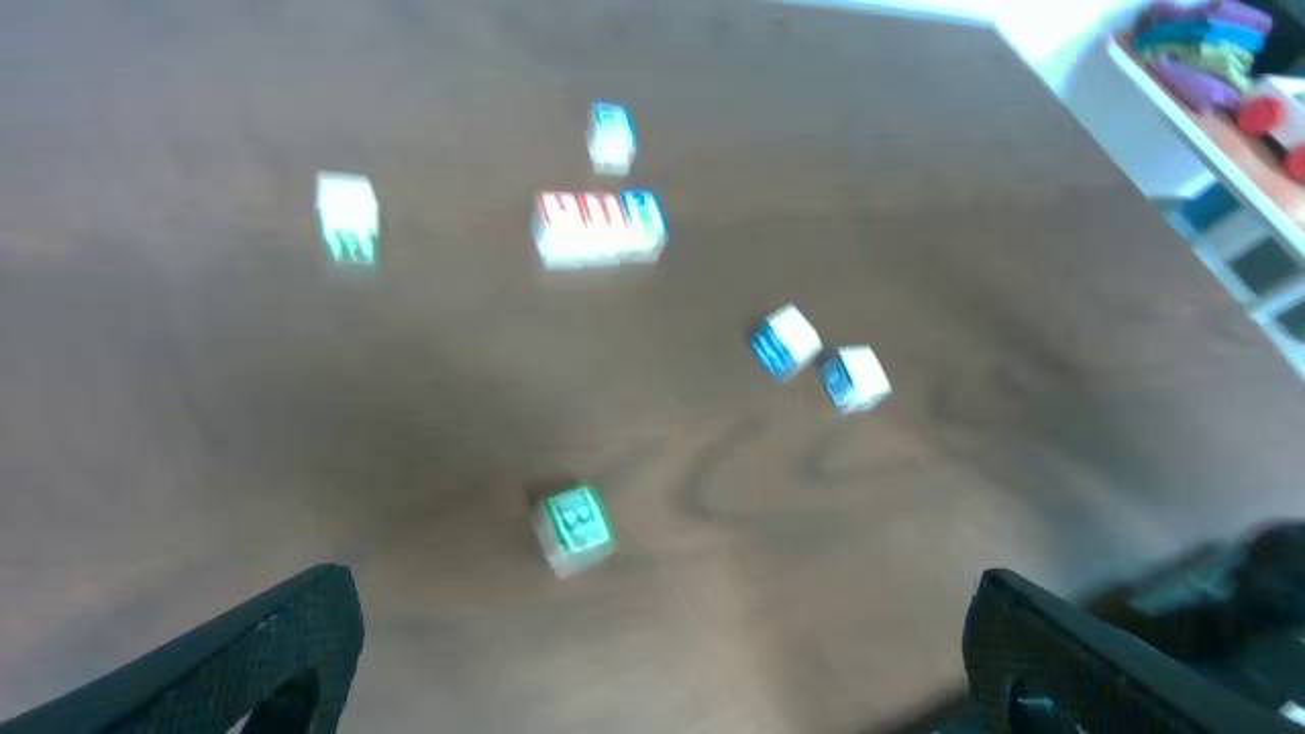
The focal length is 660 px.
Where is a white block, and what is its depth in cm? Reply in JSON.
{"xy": [614, 145], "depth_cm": 52.7}
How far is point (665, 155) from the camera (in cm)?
56.5
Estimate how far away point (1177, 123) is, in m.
1.500
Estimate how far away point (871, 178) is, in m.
0.652
